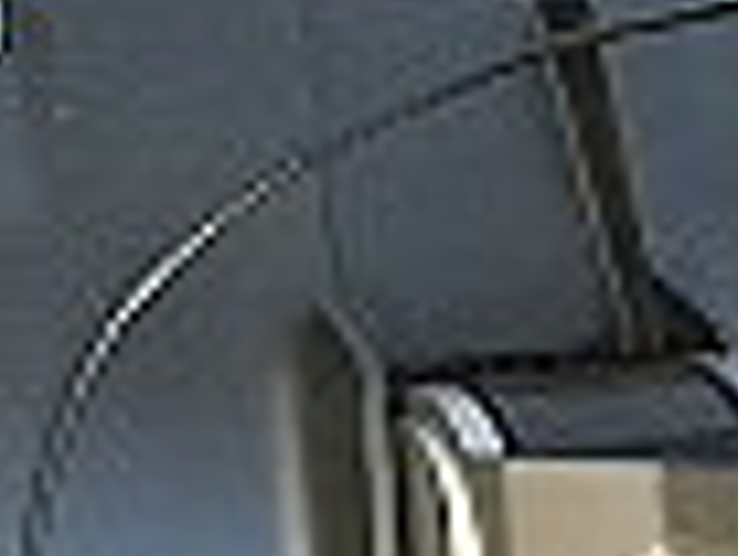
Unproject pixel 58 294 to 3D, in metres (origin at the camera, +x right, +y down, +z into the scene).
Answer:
(-0.132, 0.006, 0.420)

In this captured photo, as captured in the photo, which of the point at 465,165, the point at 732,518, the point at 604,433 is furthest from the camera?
the point at 465,165

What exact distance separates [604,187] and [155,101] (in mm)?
266

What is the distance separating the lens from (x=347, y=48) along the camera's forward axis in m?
0.550

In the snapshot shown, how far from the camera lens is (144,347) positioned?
0.427 metres

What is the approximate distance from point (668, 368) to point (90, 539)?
26.4 cm

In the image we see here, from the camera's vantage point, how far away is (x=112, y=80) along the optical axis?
0.450 meters

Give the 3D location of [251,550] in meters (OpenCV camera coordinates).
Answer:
(-0.050, 0.116, 0.420)

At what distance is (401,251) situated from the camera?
514 millimetres

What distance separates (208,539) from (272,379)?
0.074 meters

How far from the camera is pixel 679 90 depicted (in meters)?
0.582

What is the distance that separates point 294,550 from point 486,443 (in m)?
0.103

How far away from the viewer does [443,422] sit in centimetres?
39.4

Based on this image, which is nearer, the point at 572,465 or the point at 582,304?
the point at 572,465

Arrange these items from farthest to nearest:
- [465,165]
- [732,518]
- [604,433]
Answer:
[465,165] > [604,433] > [732,518]

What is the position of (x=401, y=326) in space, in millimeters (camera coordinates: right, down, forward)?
(17, 25, 498)

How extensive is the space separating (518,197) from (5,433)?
30.1 centimetres

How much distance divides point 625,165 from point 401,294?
15.9 cm

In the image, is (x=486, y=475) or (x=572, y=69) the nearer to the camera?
(x=486, y=475)

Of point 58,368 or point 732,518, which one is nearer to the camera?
point 732,518

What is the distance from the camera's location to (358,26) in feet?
1.834

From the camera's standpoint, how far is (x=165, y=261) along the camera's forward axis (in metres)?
0.437

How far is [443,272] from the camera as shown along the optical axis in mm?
519
